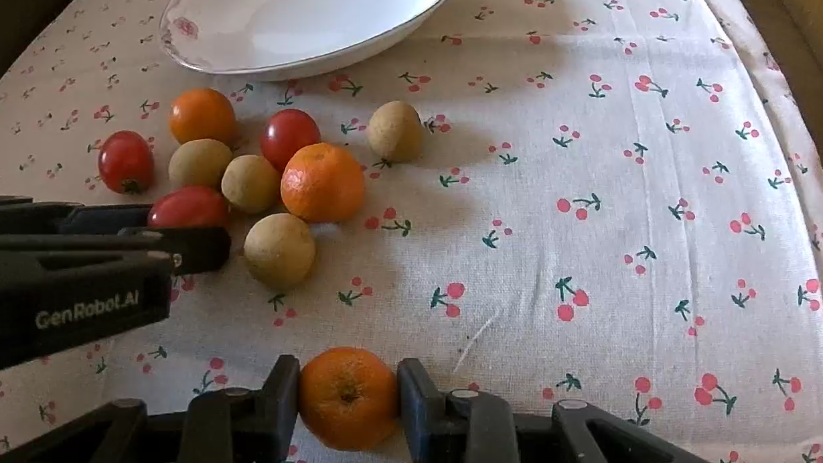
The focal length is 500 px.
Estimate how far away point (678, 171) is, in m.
0.19
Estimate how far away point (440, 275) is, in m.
0.19
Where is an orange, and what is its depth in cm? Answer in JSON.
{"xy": [347, 394], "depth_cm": 13.1}
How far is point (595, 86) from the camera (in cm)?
22.1
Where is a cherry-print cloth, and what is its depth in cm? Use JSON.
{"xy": [611, 221], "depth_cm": 18.5}
